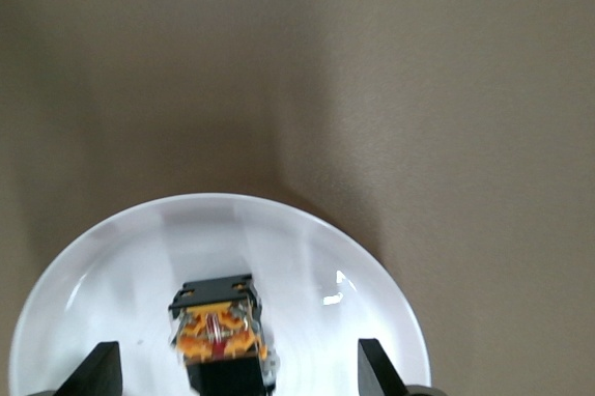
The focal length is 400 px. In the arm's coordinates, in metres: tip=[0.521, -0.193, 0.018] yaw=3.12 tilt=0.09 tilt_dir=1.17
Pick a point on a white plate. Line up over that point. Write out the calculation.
White plate: at (119, 261)
Spot straight below the gripper: (239, 346)
Error right in the image ≈ -0.055 m
Error up in the image ≈ 0.029 m
Image right, in the arm's axes = (cos(yaw), sin(yaw)) = (cos(3.12), sin(3.12)) = (-1.000, 0.022)
Image up, in the arm's axes = (-sin(yaw), cos(yaw)) = (-0.022, -1.000)
Move = error right · image right + error up · image up = -0.055 · (-1.000, 0.022) + 0.029 · (-0.022, -1.000) = (0.054, -0.030) m
New position = tip + move = (0.521, -0.193) + (0.054, -0.030) = (0.575, -0.223) m
Distance to move = √(0.054² + (-0.030)²) = 0.062 m
Lined up before the move (within 0.02 m)? 0.062 ≥ 0.02, so no
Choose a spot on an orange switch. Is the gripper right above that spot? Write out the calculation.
Orange switch: at (219, 332)
Spot straight below the gripper: (239, 346)
Error right in the image ≈ -0.007 m
Error up in the image ≈ 0.009 m
Image right, in the arm's axes = (cos(yaw), sin(yaw)) = (cos(3.12), sin(3.12)) = (-1.000, 0.022)
Image up, in the arm's axes = (-sin(yaw), cos(yaw)) = (-0.022, -1.000)
Move = error right · image right + error up · image up = -0.007 · (-1.000, 0.022) + 0.009 · (-0.022, -1.000) = (0.007, -0.009) m
New position = tip + move = (0.521, -0.193) + (0.007, -0.009) = (0.528, -0.202) m
Distance to move = √(0.007² + (-0.009)²) = 0.011 m
Lined up (within 0.02 m)? 0.011 < 0.02, so yes
